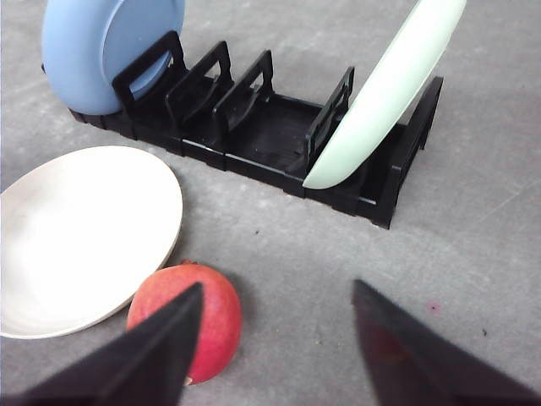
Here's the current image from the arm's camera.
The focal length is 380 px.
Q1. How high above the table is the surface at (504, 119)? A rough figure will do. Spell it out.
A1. zero centimetres

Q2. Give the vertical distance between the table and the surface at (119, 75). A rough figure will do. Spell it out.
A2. eight centimetres

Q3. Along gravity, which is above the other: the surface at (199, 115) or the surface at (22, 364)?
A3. the surface at (199, 115)

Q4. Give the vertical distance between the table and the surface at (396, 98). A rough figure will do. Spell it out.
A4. fourteen centimetres

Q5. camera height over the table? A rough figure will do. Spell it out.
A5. twenty-nine centimetres

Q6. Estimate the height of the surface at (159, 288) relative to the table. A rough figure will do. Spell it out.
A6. seven centimetres

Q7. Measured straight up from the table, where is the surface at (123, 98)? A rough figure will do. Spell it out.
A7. six centimetres

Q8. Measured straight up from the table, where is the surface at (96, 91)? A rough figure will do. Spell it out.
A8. eight centimetres

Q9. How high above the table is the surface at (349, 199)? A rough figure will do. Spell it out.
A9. two centimetres

